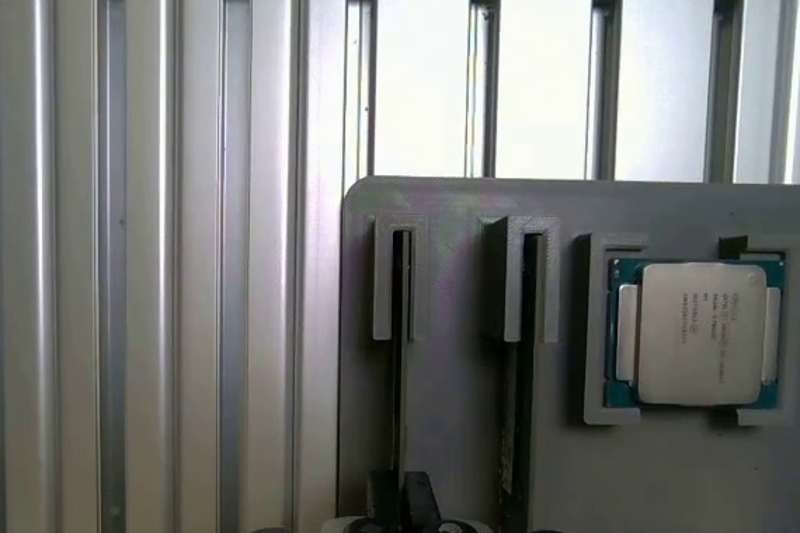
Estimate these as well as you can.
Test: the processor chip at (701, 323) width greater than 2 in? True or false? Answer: False.
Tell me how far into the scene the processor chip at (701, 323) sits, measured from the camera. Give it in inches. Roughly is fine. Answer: Its depth is about 6 in.
